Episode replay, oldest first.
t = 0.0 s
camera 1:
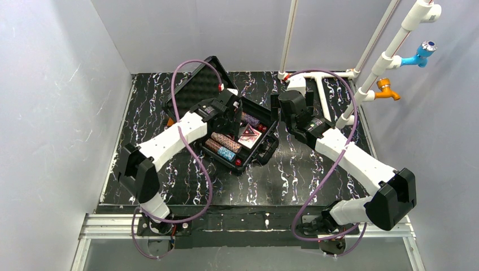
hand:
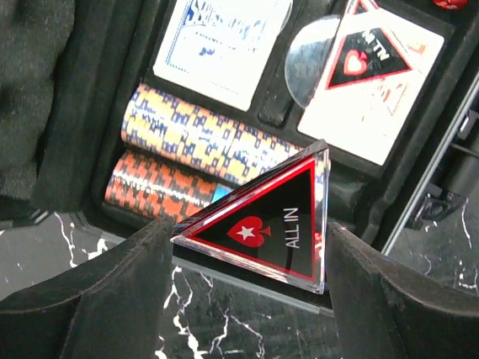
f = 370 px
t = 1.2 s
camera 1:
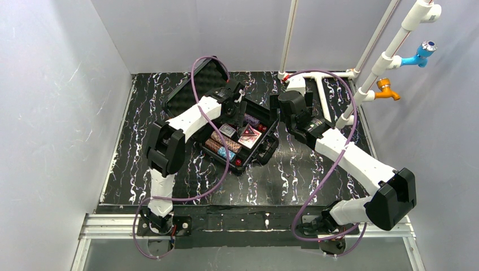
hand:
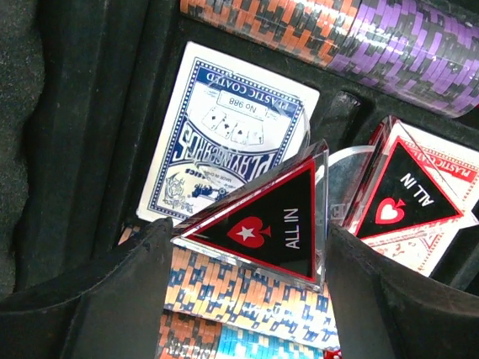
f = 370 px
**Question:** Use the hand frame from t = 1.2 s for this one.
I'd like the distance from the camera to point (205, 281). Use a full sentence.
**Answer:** Looking through the camera, point (205, 281) is about 191 millimeters away.

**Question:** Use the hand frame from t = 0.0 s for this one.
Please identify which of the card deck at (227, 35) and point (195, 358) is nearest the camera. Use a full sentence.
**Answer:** Of the card deck at (227, 35) and point (195, 358), the lower depth value goes to the card deck at (227, 35).

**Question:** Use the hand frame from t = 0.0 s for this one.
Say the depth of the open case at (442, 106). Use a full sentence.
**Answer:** The open case at (442, 106) lies at roughly 229 millimeters from the camera.

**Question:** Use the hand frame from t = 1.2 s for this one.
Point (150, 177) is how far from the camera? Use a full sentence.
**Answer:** The estimated depth of point (150, 177) from the camera is 183 millimeters.

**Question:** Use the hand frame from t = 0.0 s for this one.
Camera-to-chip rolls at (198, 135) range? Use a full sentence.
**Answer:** The z-distance from the camera to the chip rolls at (198, 135) is 231 millimeters.

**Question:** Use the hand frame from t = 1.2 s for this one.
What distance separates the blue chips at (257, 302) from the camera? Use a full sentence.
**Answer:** Judging by eye, the blue chips at (257, 302) are 194 millimeters from the camera.

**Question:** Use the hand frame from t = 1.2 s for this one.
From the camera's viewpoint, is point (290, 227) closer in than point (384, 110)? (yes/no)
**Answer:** yes

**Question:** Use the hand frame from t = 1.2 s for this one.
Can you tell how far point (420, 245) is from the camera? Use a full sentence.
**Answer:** The scene depth at point (420, 245) is 197 millimeters.

